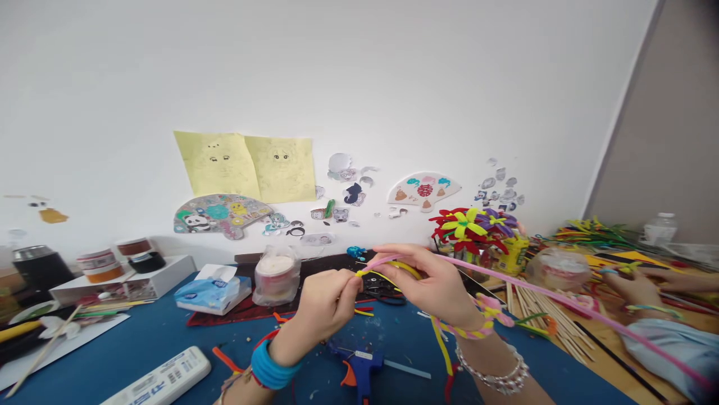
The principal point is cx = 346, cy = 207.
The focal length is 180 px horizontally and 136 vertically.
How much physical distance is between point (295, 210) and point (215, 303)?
15.90 inches

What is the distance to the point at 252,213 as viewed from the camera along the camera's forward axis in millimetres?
654

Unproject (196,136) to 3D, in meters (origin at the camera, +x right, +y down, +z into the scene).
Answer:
(-0.471, -0.295, 0.559)

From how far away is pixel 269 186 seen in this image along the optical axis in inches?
25.16

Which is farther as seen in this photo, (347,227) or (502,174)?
(502,174)

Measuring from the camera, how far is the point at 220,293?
1.422 ft

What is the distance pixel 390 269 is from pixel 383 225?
0.57 metres

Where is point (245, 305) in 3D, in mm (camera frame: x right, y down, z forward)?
(-257, 335, 454)

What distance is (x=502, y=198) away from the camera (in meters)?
0.85

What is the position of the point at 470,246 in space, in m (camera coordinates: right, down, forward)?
(0.360, 0.153, 0.515)

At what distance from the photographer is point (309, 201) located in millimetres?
682

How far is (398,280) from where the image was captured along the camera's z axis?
185 millimetres

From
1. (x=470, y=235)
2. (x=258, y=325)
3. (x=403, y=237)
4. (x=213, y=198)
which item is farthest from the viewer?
(x=403, y=237)

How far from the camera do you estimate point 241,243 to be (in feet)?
2.27

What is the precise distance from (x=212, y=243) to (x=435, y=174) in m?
0.95

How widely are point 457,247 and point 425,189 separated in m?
0.33

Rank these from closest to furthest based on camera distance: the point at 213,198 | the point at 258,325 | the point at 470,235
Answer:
the point at 258,325, the point at 470,235, the point at 213,198

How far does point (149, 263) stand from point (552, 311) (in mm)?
1154

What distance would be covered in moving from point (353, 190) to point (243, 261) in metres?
0.54

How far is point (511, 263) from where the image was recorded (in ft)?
2.05

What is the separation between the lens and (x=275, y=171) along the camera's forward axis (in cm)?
62.9

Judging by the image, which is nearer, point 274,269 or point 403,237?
point 274,269
